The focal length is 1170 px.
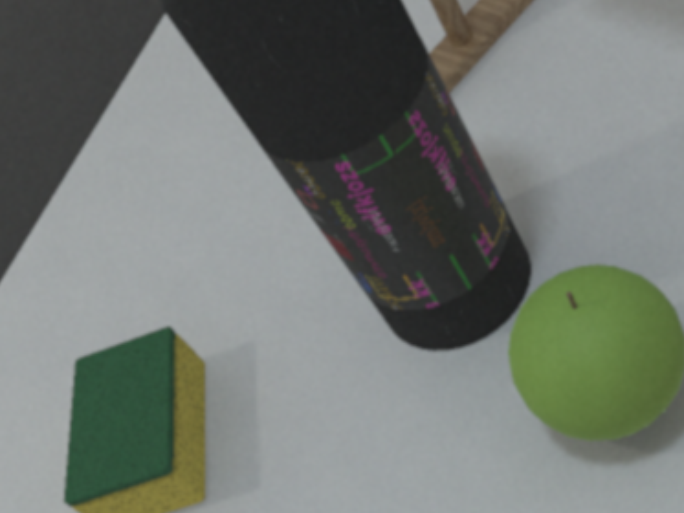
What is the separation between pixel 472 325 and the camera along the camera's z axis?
607 mm

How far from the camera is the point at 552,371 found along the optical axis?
505mm

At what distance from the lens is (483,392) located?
23.47 inches

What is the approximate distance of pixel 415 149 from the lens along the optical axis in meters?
0.523

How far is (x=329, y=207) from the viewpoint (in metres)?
0.544

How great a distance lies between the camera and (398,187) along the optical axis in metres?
0.531

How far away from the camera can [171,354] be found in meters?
0.654

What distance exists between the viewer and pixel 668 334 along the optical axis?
50.5 centimetres
